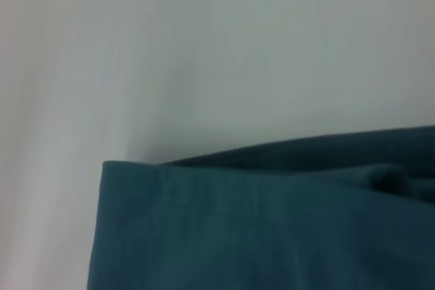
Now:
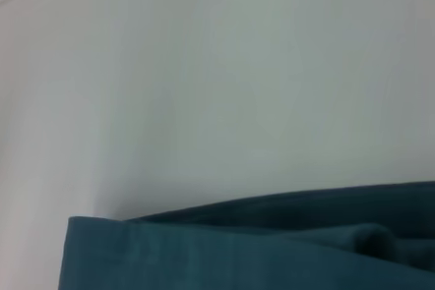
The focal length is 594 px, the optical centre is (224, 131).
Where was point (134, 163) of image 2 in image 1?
[160, 110]
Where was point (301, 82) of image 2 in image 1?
[320, 30]
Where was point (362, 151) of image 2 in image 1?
[377, 97]
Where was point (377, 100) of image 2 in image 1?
[392, 48]
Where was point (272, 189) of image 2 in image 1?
[291, 133]
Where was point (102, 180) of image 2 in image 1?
[131, 126]
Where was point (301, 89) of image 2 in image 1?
[320, 38]
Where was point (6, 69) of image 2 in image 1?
[35, 19]
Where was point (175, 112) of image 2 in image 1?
[199, 61]
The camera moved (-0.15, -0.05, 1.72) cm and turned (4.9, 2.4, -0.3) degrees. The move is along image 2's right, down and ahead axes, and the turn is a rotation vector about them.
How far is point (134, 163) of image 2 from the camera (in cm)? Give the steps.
Same point in image 1: (160, 110)
Lens distortion: small
Corrected for the turn = (160, 110) rotated by (-4.9, -2.4, 0.3) degrees = (135, 160)
Shift in y = 160 - 163 = -3 px, too small to triangulate
Depth by eye ≈ 38.0 cm
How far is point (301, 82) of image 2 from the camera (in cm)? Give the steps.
Same point in image 1: (320, 30)
Lens distortion: small
Corrected for the turn = (320, 30) rotated by (-4.9, -2.4, 0.3) degrees = (294, 83)
Shift in x = 294 - 301 = -7 px, too small to triangulate
Depth by eye ≈ 30.0 cm
